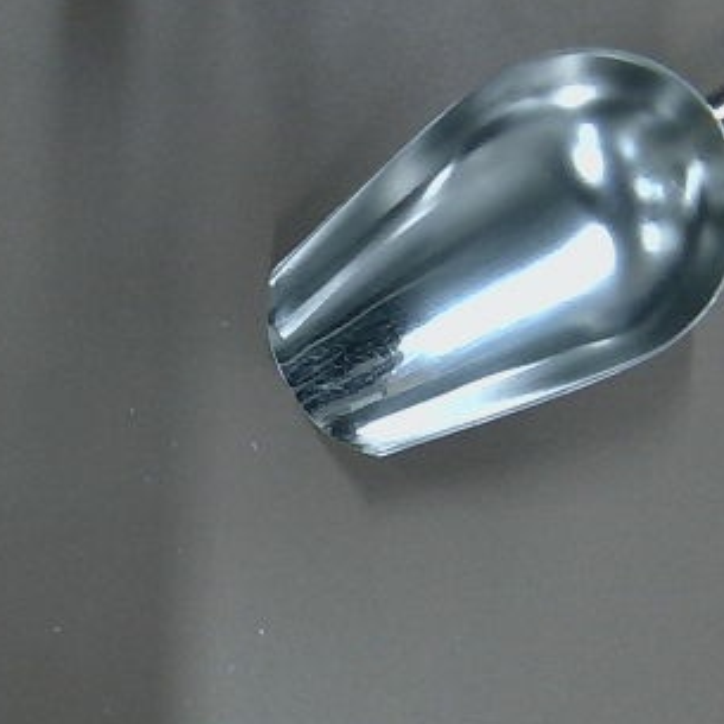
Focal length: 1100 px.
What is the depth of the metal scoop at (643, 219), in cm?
33.5
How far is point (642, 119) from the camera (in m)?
0.331
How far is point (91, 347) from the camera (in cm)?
38.0
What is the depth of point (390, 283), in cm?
34.7
